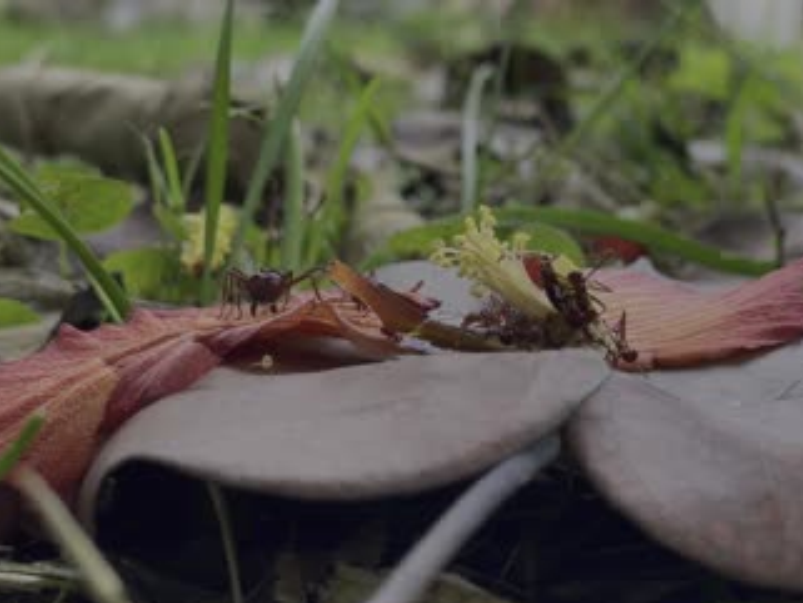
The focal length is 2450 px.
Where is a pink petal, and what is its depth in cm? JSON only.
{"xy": [716, 314], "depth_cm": 29.4}
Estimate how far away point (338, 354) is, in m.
0.288
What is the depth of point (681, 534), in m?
0.252
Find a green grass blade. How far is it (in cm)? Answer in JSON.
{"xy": [714, 256], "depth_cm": 36.9}
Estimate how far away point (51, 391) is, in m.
0.279
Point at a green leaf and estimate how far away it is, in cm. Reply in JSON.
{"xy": [78, 203], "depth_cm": 35.5}
